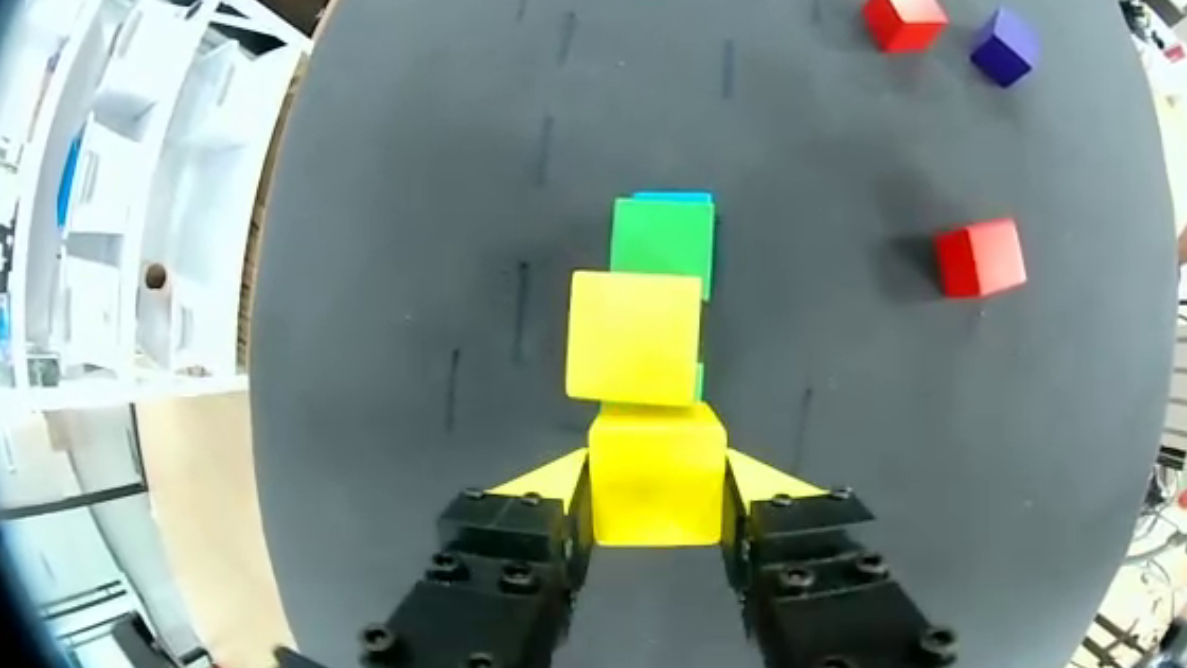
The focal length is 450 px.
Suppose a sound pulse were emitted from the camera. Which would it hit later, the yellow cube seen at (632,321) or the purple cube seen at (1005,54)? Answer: the purple cube
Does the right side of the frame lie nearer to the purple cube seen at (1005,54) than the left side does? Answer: yes
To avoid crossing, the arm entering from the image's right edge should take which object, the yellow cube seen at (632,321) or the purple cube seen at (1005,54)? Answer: the purple cube
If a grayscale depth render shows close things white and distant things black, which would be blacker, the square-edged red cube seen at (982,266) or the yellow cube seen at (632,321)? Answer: the square-edged red cube
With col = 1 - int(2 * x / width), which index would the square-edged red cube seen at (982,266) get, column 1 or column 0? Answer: column 0
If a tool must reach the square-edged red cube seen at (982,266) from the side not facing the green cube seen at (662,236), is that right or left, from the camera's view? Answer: right
